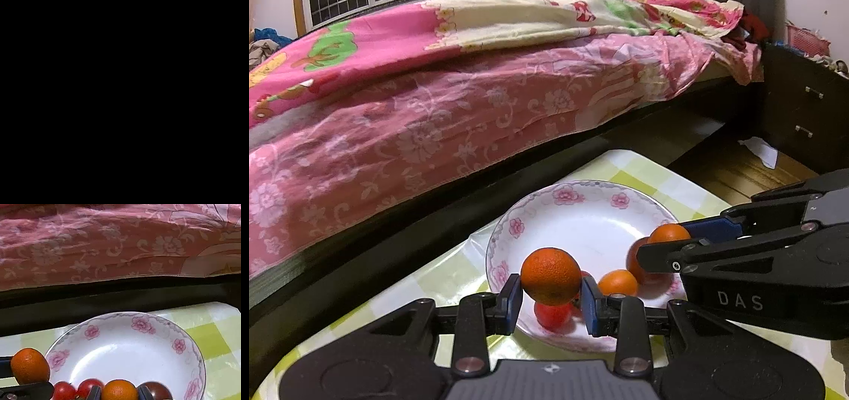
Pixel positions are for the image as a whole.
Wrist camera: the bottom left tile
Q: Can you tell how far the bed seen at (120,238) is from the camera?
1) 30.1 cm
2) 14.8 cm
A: 1) 30.1 cm
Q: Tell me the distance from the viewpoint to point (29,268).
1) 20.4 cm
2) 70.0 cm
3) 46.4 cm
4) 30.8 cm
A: 4) 30.8 cm
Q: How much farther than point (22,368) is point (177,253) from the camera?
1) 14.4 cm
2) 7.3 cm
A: 1) 14.4 cm
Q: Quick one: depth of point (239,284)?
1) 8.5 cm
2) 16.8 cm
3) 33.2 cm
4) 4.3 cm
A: 3) 33.2 cm
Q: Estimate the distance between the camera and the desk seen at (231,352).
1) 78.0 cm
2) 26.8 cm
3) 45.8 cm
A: 2) 26.8 cm
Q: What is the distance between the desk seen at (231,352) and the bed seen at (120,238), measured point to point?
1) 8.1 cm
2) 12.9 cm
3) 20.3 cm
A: 3) 20.3 cm
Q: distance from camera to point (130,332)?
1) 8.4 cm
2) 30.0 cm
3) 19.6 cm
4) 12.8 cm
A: 2) 30.0 cm
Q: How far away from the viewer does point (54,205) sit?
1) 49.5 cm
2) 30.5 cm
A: 2) 30.5 cm
